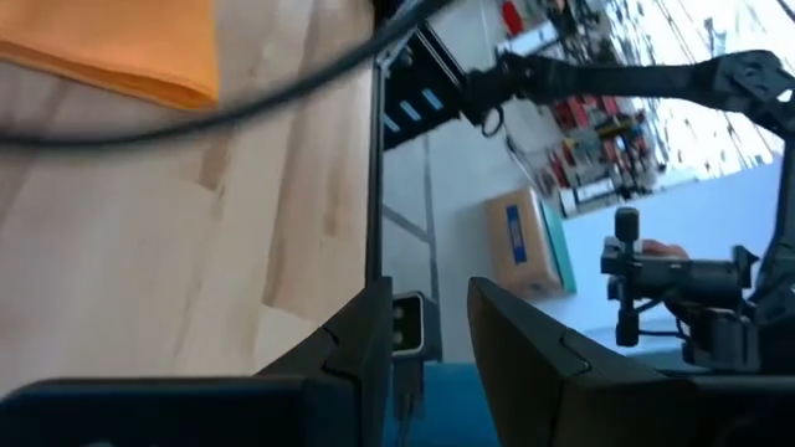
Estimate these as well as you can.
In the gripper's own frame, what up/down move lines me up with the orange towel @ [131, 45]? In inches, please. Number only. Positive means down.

-2.9

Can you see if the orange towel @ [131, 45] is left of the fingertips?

yes

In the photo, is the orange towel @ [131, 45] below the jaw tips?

no

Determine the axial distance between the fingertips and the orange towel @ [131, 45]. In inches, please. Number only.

5.5

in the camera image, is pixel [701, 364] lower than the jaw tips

yes

